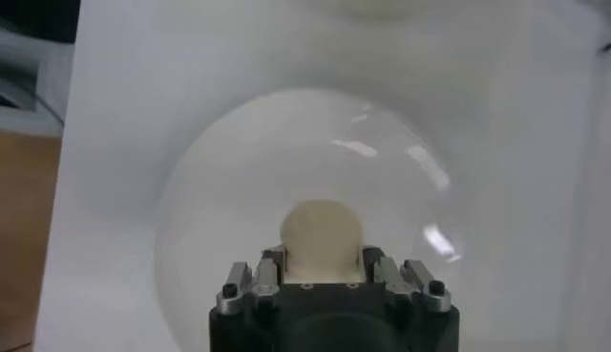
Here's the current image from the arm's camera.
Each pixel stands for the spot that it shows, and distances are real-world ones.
the point at 588,292–the point at 527,33 distance	32.4 cm
depth of the point at 589,183	39.2 cm
the plate @ 220,192 depth	30.7 cm
